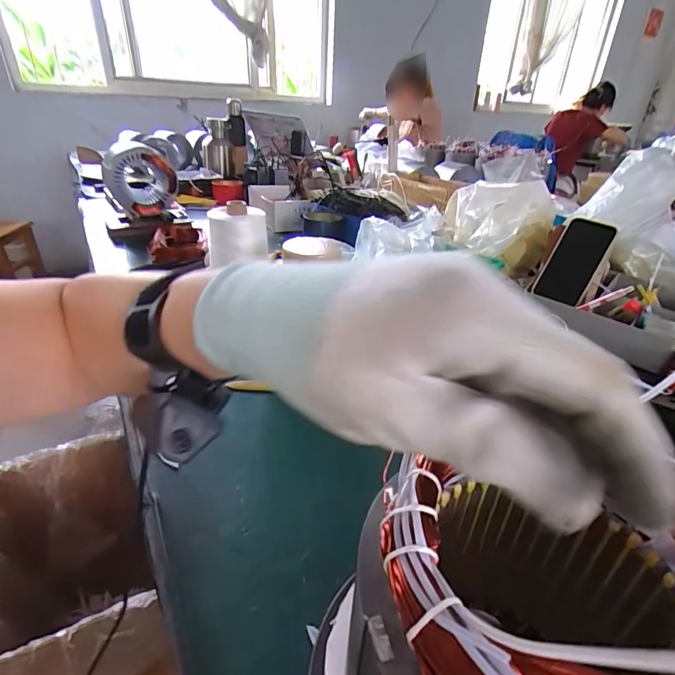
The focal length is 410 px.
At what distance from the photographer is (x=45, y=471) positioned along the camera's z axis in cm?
78.7

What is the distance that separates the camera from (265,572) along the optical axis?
319 millimetres

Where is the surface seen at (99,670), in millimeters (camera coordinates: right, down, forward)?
(-320, 447, 552)

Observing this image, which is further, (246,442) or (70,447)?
(70,447)

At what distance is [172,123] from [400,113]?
1.295 metres

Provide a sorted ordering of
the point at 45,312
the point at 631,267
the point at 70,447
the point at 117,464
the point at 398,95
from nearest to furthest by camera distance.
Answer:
the point at 45,312 < the point at 631,267 < the point at 70,447 < the point at 117,464 < the point at 398,95

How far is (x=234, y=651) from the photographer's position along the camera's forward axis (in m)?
0.271

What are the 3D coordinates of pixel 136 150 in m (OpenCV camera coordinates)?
(-0.463, -0.430, 0.947)

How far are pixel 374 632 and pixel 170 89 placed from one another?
9.282 ft

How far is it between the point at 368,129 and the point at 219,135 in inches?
40.25

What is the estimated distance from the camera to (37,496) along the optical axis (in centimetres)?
79.4

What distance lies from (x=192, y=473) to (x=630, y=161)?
0.830m

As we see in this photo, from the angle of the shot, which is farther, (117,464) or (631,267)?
(117,464)

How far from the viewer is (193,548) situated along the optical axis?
0.329 m

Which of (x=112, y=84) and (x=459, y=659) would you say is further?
(x=112, y=84)

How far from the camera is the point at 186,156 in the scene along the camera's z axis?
191.4cm

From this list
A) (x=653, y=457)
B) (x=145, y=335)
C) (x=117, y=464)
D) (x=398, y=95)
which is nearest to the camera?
(x=653, y=457)

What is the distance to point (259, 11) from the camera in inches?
79.92

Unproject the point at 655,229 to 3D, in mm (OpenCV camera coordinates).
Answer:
(605, -206, 781)

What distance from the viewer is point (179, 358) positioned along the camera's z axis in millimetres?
215

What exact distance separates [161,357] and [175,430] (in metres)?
0.042

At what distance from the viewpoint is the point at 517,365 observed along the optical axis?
0.373 feet

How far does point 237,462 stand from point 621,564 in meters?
0.324
